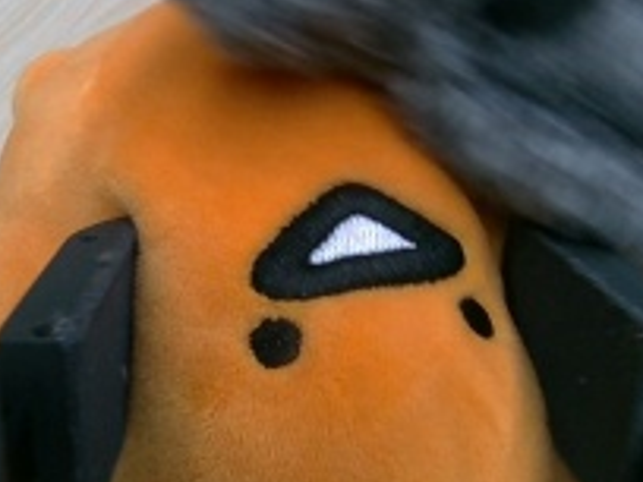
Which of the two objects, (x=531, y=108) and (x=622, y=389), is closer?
(x=622, y=389)

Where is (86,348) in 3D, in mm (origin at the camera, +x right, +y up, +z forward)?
(-23, -11, 67)

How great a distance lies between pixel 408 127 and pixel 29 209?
5.8 cm

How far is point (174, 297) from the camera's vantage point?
0.084 m

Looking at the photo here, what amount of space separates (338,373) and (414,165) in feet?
0.092

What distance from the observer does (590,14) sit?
0.097 metres

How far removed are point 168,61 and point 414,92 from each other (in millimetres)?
37

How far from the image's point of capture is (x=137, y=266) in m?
0.086

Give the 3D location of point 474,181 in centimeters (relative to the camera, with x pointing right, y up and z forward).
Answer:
(1.9, 0.8, 8.9)

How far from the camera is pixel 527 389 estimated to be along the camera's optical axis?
8.5 cm

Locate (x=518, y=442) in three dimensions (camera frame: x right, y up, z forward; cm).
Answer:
(2.3, -2.3, 8.2)

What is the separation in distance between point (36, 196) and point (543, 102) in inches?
3.00

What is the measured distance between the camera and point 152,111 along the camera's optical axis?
0.314 ft

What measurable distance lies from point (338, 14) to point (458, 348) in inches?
1.89

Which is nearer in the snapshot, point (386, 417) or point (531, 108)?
point (386, 417)

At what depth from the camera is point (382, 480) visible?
0.248 feet

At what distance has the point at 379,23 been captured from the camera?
0.096m

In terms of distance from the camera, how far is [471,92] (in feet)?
0.325

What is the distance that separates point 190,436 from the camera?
0.261 feet

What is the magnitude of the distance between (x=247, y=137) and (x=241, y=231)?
0.54 inches

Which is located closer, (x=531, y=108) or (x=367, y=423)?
(x=367, y=423)
